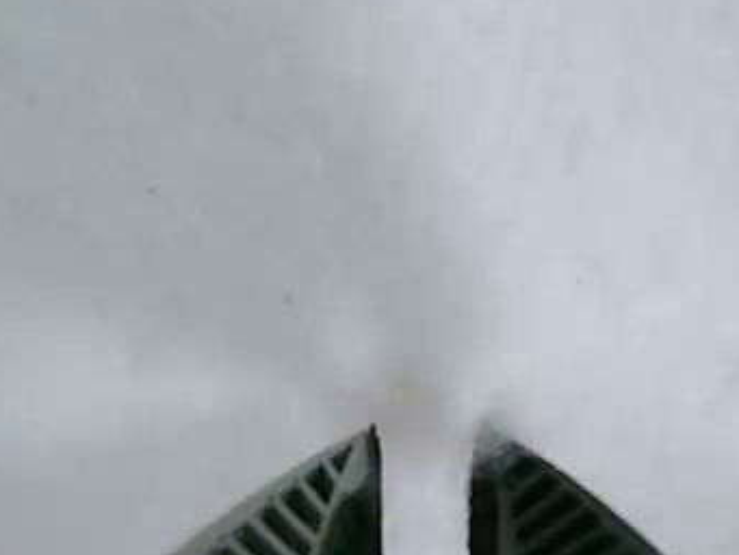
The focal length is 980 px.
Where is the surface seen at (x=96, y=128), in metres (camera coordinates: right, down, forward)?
(-0.036, -0.020, 0.133)

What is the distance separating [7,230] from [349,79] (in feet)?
0.166

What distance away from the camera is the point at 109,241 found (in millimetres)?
136

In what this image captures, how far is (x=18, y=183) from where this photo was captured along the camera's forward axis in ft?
0.443

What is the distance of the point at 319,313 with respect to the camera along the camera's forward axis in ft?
0.446

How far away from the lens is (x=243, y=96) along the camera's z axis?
0.432ft

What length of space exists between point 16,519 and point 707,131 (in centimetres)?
11.1

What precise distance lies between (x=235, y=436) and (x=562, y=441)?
0.046 meters

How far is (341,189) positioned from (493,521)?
0.048 meters

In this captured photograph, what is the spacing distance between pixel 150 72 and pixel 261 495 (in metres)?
0.057

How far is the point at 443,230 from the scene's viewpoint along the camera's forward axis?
133 mm

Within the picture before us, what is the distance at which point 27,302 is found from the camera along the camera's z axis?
13.8 centimetres

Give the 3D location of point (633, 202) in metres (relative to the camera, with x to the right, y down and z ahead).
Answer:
(0.036, -0.010, 0.132)

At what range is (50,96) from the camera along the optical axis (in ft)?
0.436

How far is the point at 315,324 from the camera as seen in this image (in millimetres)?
136

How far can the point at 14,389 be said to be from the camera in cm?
14.0

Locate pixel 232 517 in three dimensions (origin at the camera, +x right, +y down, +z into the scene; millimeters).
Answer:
(-15, 27, 109)
